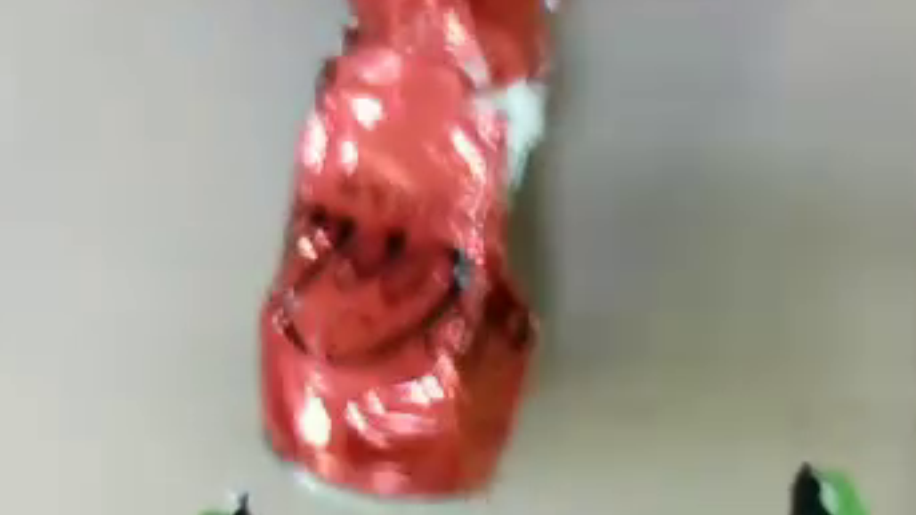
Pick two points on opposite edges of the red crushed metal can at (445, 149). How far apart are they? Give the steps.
Physical size ≈ 4.3 cm
Edge pixels: (302, 135), (525, 157)
Size in pixels = √((525 - 302)² + (157 - 135)²) = 224 px
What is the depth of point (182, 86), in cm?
22.2
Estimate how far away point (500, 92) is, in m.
0.173
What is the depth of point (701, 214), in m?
0.211
